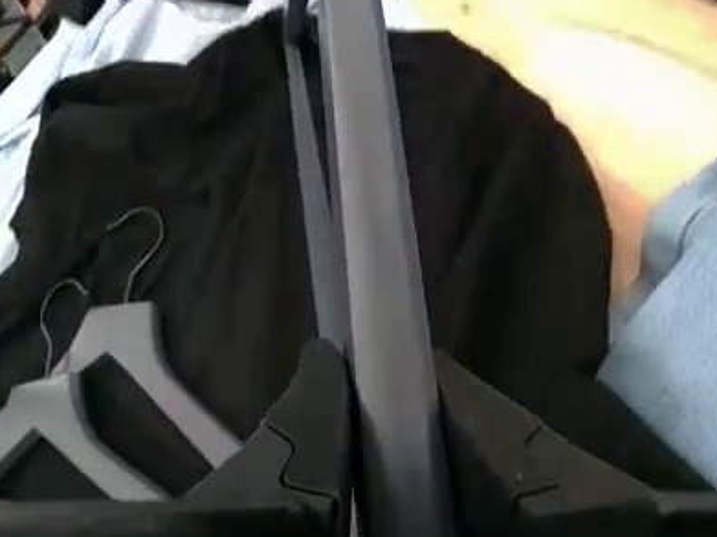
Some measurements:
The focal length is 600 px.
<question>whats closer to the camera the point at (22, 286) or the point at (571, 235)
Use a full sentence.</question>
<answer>For the point at (22, 286) versus the point at (571, 235), closer to the camera is the point at (571, 235).</answer>
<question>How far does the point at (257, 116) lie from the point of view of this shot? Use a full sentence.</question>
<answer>The photo places the point at (257, 116) at a depth of 16.0 inches.</answer>
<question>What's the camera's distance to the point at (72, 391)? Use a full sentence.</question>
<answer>The camera is separated from the point at (72, 391) by 15.7 inches.</answer>
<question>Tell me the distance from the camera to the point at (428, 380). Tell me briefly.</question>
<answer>The point at (428, 380) sits 3.3 inches from the camera.</answer>
